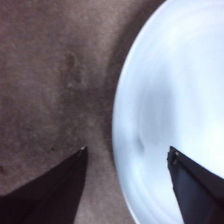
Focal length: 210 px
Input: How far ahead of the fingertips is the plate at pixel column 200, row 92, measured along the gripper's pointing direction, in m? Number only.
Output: 0.048
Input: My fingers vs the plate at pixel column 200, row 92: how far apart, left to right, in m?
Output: 0.052 right
